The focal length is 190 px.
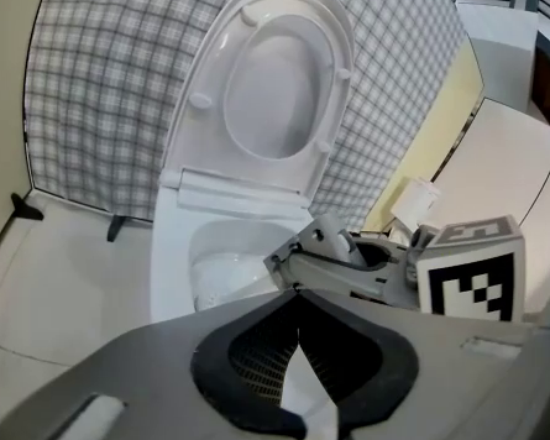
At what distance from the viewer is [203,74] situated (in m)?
0.261

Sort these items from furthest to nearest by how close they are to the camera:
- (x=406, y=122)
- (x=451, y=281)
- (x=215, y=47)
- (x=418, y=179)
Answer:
(x=418, y=179)
(x=406, y=122)
(x=215, y=47)
(x=451, y=281)

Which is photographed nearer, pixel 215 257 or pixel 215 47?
pixel 215 47

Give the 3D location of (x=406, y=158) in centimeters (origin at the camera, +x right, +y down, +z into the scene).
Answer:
(87.9, -39.0, 103.1)

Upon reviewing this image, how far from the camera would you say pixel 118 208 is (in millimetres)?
643

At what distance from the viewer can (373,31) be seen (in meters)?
0.455

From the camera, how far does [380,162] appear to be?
967 mm

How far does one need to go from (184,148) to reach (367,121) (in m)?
0.822

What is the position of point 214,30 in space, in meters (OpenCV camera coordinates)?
(-0.118, -0.330, 0.225)

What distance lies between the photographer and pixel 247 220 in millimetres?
410

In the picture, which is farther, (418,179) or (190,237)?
(418,179)

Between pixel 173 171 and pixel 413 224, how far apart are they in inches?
54.62

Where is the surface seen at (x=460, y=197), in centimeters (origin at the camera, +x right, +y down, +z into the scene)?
(170.1, -14.9, 125.1)

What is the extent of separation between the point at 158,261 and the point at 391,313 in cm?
27.1

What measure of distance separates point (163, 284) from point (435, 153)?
5.860 feet

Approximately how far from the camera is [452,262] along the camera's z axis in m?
0.078

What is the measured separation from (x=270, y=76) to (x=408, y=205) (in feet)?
4.018

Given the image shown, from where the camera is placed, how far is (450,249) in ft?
0.273

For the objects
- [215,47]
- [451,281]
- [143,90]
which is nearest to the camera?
[451,281]

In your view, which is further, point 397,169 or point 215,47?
point 397,169

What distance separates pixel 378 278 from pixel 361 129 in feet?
2.829

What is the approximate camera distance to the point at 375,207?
4.084ft

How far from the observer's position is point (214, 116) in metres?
0.313
